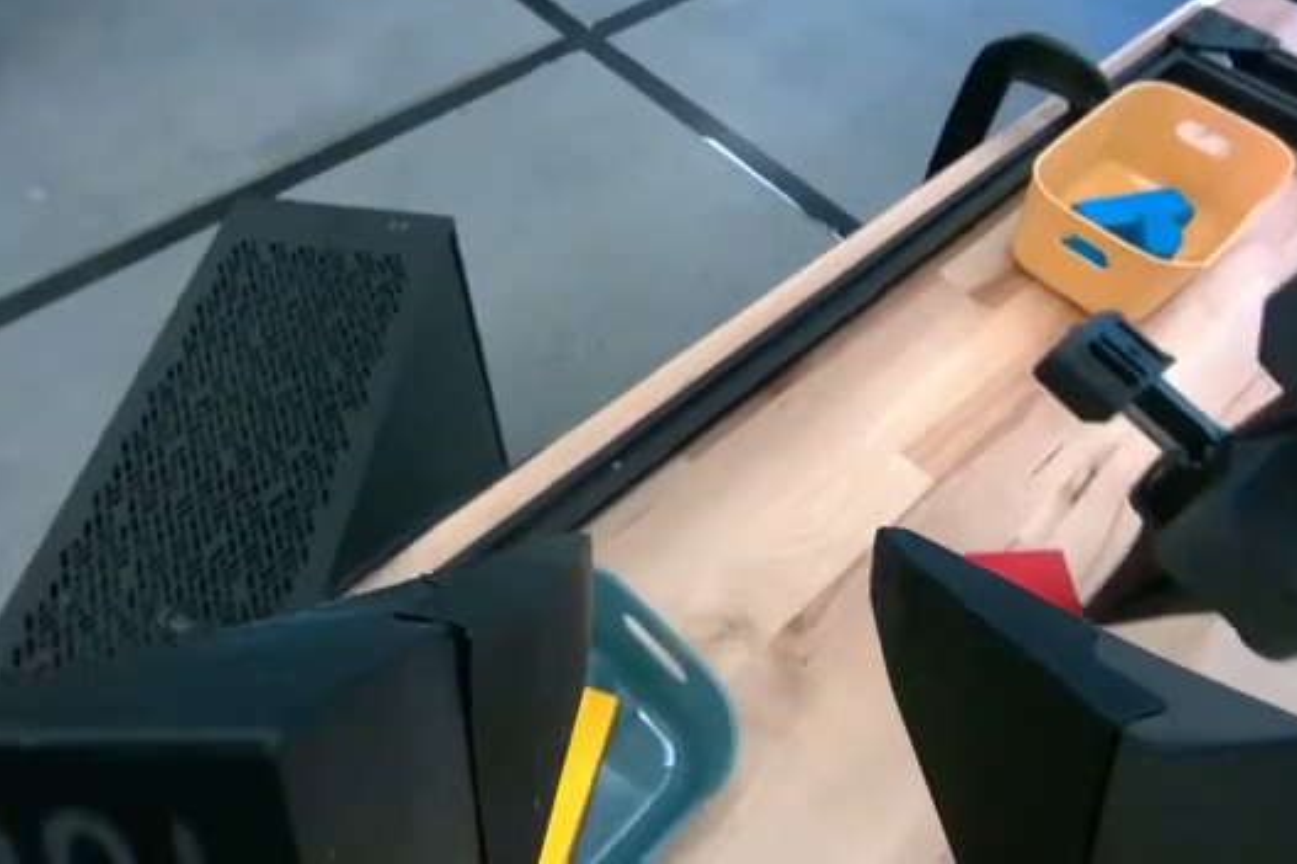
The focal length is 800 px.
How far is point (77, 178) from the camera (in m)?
1.652
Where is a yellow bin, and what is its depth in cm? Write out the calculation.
Pixel: (1160, 139)
Endpoints: (1073, 126), (1209, 261)
Span in the image = √((1209 - 1073)² + (261 - 126)²) = 192 px
Actual span ≈ 11.6 cm
Depth = focal length · actual span / span in the image = 800 · 11.6 / 192 = 48.3 cm
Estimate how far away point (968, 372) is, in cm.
43.3
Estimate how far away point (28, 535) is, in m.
1.225
